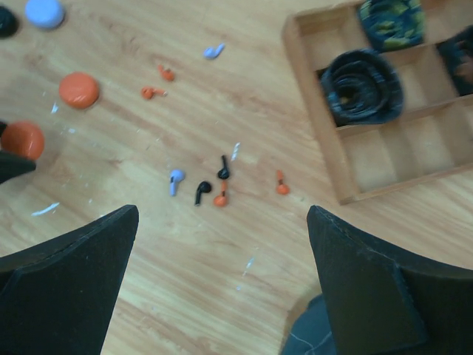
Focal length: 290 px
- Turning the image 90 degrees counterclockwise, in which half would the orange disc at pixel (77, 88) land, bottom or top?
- bottom
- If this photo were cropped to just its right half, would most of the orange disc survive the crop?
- no
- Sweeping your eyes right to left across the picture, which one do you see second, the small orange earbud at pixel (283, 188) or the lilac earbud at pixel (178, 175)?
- the lilac earbud
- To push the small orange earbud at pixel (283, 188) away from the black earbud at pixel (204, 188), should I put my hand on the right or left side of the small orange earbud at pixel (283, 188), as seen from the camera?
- left
